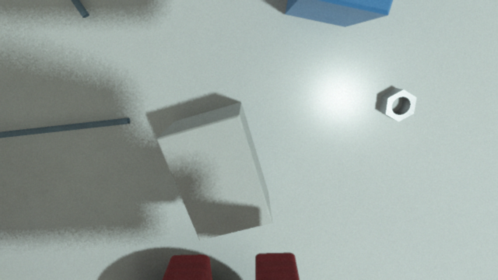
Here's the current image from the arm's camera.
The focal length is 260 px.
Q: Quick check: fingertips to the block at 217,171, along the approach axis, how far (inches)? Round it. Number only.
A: 1
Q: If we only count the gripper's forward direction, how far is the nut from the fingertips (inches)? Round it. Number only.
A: 2
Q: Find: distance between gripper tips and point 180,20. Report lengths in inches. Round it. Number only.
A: 4
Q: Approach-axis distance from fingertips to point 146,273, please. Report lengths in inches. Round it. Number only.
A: 2
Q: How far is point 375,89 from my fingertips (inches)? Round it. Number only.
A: 4
